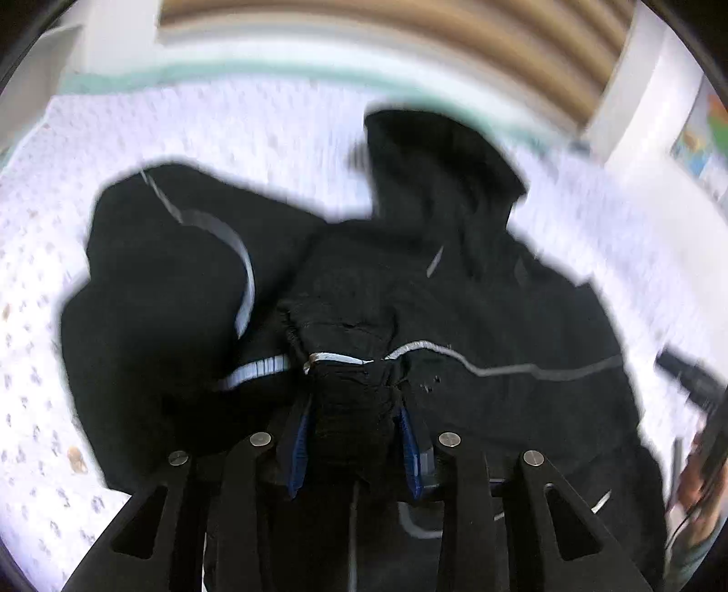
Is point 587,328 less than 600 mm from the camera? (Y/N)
Y
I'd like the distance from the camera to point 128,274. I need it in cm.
around 14.7 cm
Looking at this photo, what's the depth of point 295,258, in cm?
around 20.7 cm
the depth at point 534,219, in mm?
around 452 mm
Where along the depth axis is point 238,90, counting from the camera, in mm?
around 431 mm
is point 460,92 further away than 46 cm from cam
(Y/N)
Y
